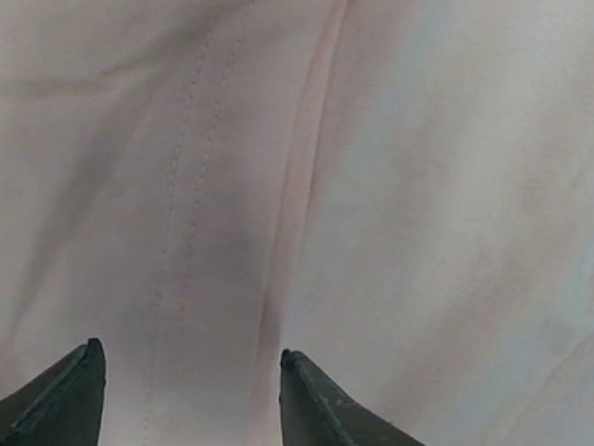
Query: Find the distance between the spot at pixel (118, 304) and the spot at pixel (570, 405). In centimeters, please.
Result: 14.0cm
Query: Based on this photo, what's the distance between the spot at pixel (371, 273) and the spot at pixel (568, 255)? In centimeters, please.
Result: 5.6cm
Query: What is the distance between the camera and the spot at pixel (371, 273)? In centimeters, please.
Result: 17.2cm
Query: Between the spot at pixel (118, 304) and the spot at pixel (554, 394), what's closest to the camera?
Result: the spot at pixel (118, 304)
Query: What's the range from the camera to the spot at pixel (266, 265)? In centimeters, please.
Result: 16.4cm
